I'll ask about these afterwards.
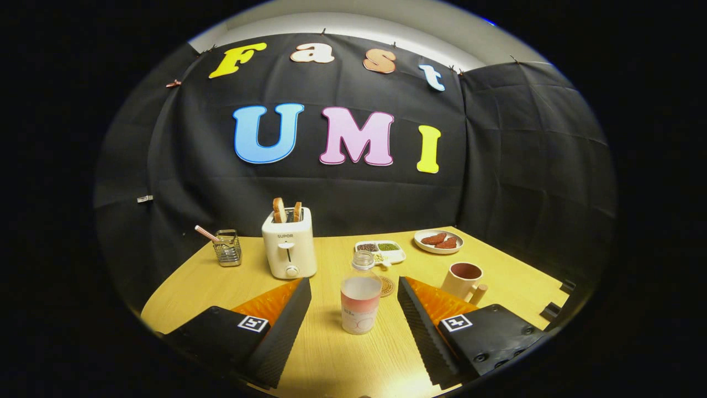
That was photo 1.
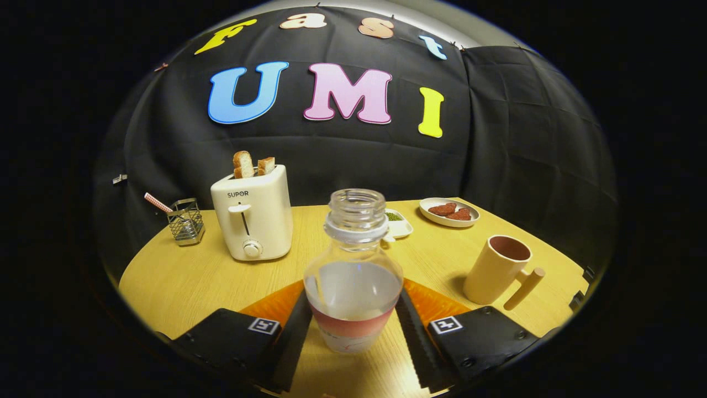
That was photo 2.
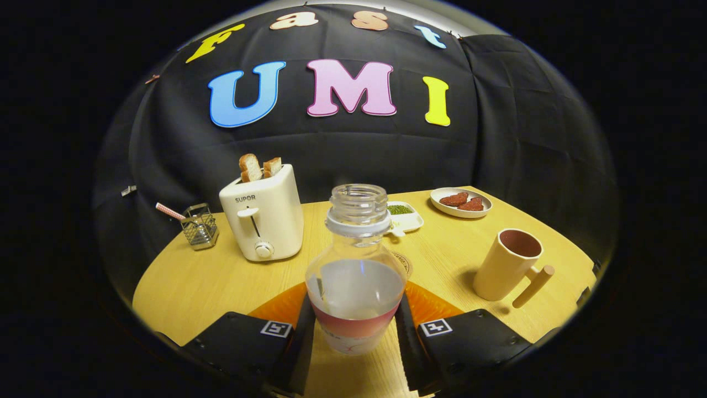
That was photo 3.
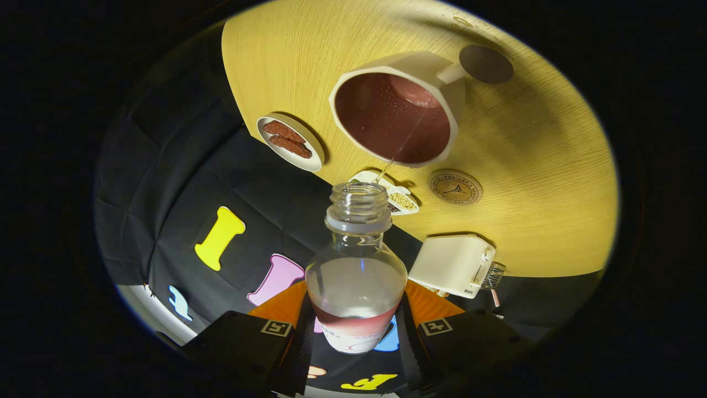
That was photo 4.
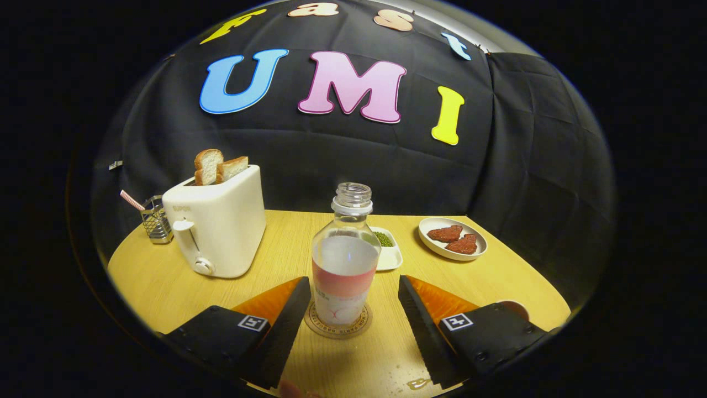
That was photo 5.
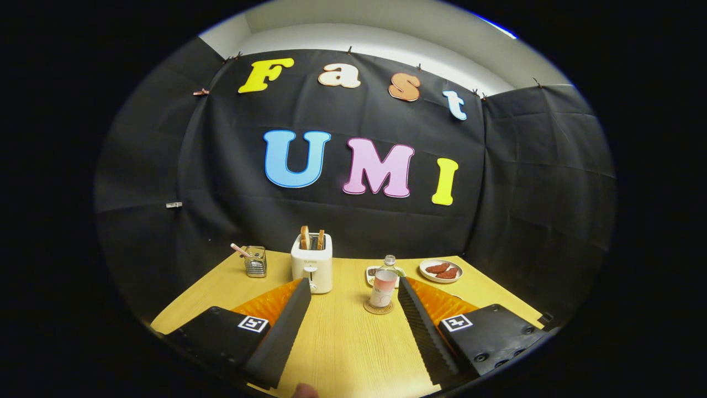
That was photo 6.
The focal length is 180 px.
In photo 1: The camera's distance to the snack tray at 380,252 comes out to twenty-two inches.
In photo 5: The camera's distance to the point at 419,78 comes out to twenty inches.
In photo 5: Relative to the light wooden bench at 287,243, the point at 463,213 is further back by twenty-one inches.
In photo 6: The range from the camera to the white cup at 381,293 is seventeen inches.
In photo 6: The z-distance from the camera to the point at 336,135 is thirty-one inches.
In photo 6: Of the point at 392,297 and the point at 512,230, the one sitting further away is the point at 512,230.
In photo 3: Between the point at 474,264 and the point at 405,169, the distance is twenty-two inches.
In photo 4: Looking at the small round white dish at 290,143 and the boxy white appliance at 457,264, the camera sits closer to the boxy white appliance.
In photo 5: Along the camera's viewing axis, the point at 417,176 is twenty-seven inches out.
